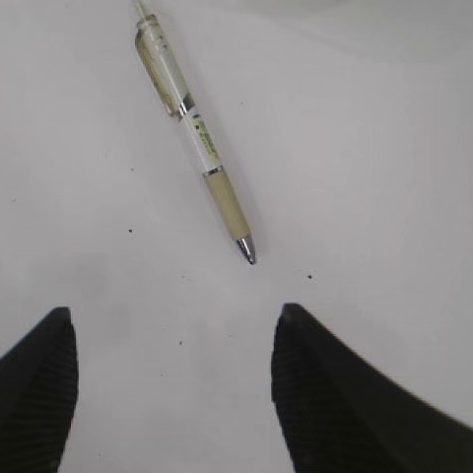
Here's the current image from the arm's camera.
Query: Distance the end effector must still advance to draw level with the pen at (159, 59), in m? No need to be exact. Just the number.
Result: 0.16
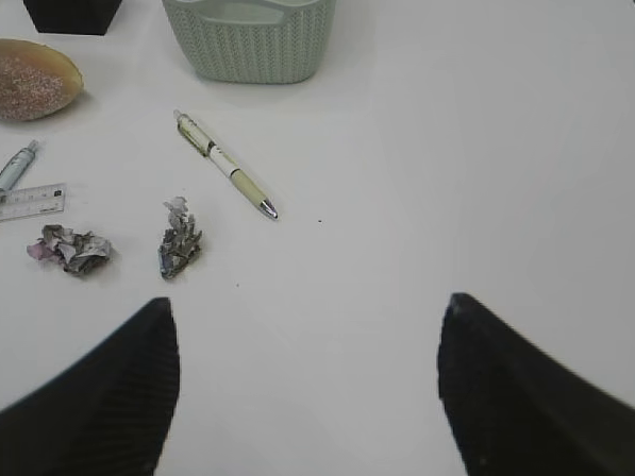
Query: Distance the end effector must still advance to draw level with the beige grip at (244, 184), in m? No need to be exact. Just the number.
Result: 0.28
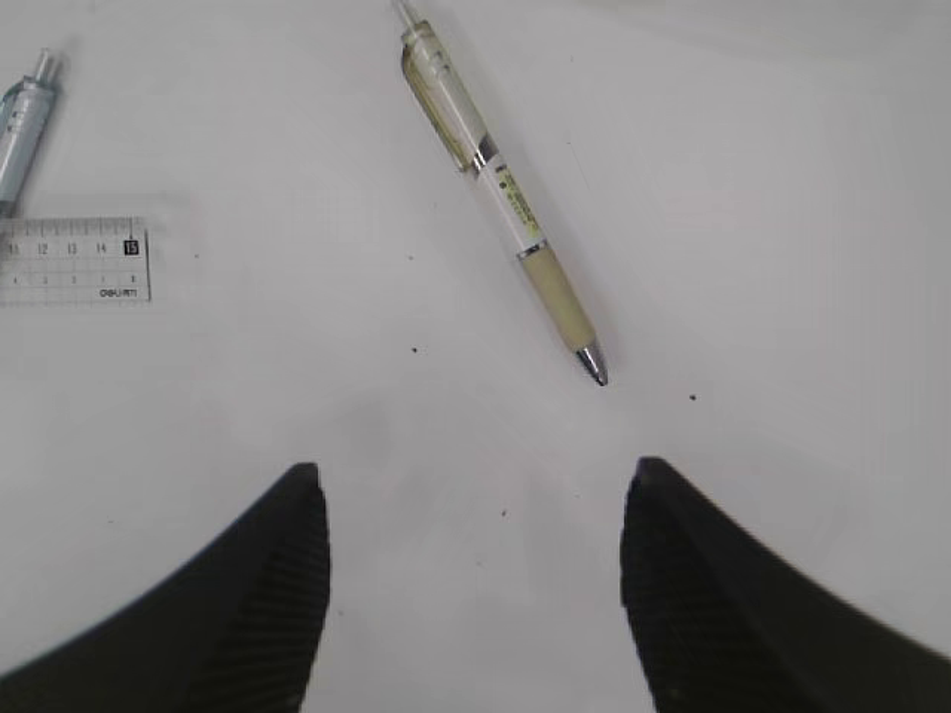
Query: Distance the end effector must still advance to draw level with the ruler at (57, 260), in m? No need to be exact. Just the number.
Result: 0.14
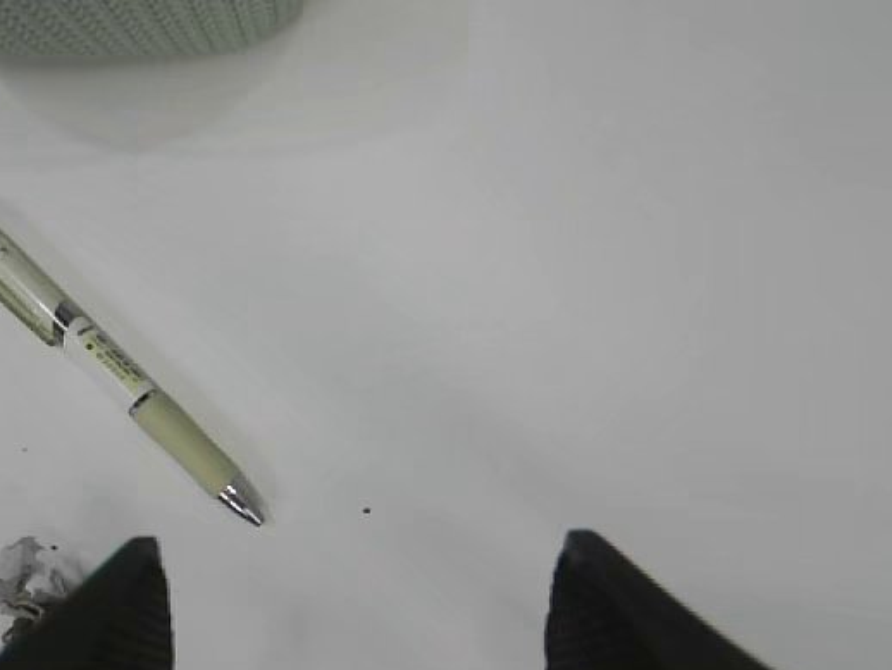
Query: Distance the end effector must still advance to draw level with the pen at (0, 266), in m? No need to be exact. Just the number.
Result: 0.17
